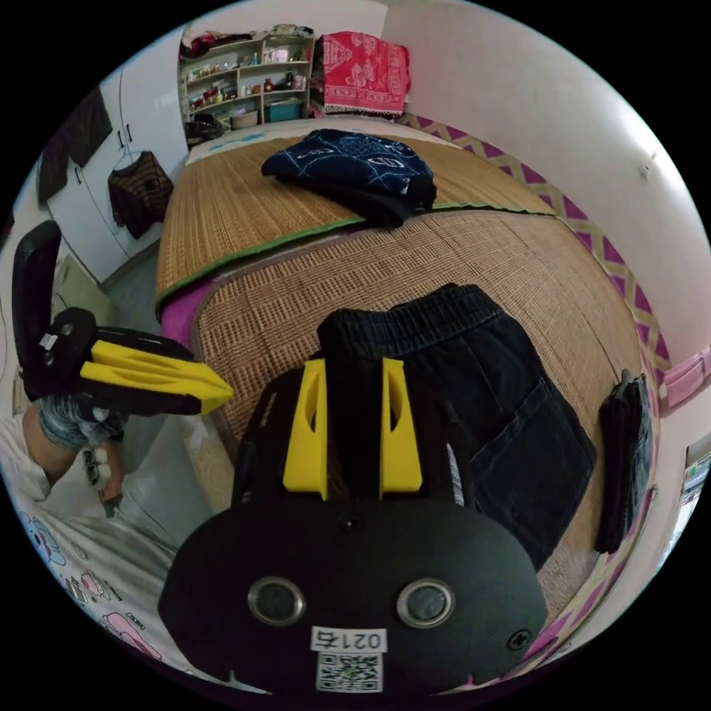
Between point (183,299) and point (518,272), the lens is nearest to point (183,299).
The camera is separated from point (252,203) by 34.1 centimeters.
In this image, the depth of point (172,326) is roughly 23.0 centimeters.
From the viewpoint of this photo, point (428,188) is 35.5 centimeters away.
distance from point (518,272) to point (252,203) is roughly 60.6 centimeters
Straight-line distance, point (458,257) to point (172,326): 49.5 centimeters.
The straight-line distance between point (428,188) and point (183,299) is 52.0 centimeters.
